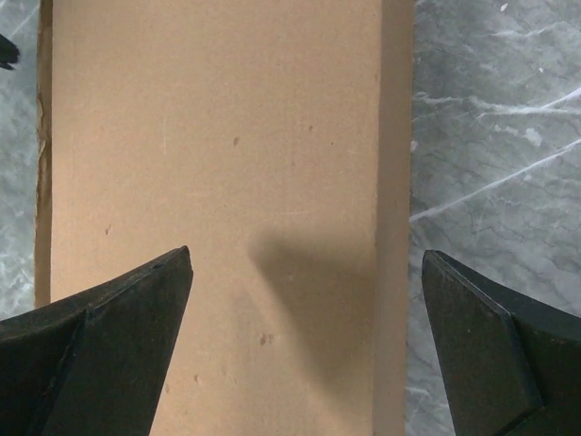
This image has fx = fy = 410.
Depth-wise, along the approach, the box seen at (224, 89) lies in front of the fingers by 7.0 centimetres.
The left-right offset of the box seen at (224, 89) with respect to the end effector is 3.6 centimetres left.
